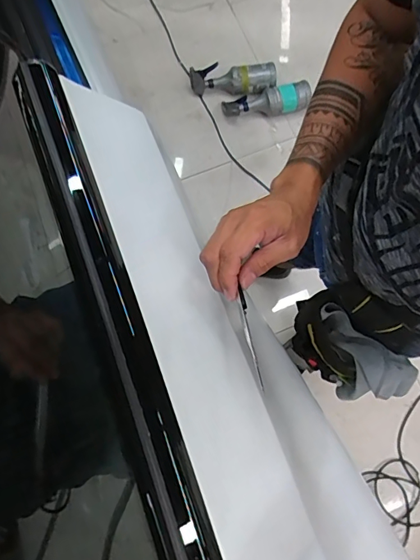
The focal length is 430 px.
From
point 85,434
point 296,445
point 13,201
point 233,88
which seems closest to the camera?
point 296,445

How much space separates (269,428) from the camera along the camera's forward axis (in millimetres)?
431

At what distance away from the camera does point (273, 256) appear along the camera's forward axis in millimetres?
381

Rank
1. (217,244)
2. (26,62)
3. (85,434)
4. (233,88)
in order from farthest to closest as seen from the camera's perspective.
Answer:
1. (233,88)
2. (85,434)
3. (26,62)
4. (217,244)

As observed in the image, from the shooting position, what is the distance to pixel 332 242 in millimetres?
550

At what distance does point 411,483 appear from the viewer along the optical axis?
130.0cm

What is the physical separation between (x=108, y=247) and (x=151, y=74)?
1.62 metres

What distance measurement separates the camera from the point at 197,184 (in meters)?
1.53

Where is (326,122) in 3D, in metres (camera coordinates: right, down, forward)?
(0.114, -0.154, 0.425)

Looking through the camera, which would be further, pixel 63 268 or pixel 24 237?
pixel 24 237

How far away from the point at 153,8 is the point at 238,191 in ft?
2.91

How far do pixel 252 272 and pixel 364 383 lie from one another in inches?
12.34

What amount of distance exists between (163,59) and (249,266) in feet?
5.61

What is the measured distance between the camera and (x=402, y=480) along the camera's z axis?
51.13 inches

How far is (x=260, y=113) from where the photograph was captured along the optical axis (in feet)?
5.13

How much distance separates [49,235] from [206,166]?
0.67 metres

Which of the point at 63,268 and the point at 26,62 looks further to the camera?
the point at 63,268

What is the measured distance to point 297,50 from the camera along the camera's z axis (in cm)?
177.2

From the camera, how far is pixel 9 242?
1.84 metres

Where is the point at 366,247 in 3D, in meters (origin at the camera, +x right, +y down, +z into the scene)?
(0.164, -0.034, 0.454)

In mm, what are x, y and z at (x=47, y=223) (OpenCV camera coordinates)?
(-621, -218, 1660)

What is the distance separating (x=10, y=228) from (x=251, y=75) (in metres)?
1.16

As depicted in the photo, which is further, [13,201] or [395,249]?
[13,201]
